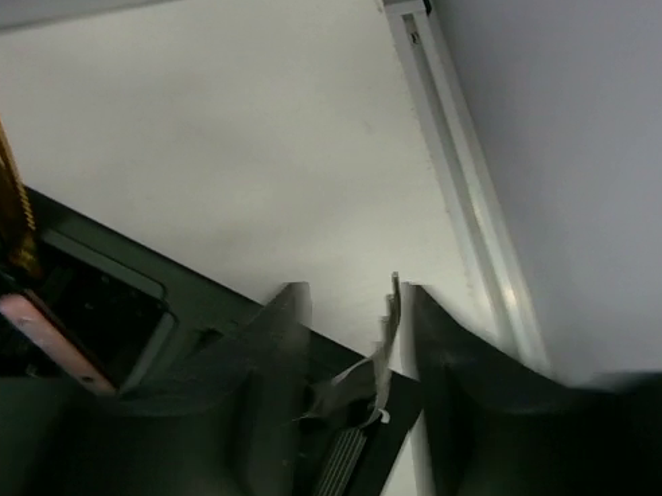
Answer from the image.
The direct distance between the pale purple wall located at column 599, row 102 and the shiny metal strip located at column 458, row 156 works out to 12.9 cm.
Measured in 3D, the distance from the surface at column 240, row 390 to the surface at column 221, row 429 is 1.0 cm.
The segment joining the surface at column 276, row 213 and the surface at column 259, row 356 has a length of 25.2 cm.
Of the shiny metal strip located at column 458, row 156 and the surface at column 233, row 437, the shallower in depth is the surface at column 233, row 437.
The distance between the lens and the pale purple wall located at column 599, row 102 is 25.2 cm.
